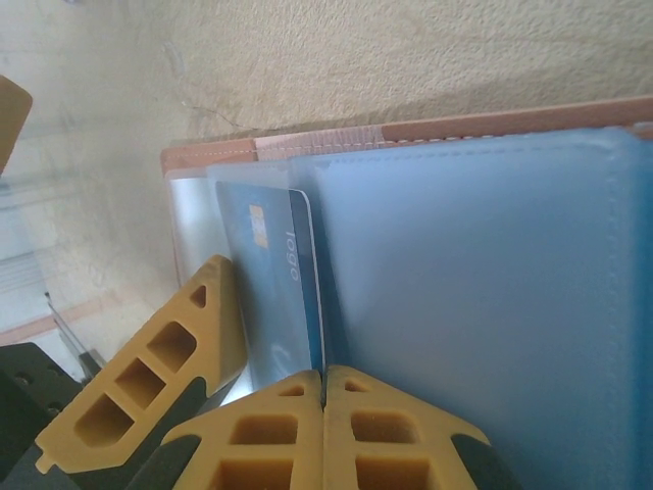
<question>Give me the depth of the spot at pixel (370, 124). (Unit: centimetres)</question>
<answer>Roughly 7.9 cm.</answer>
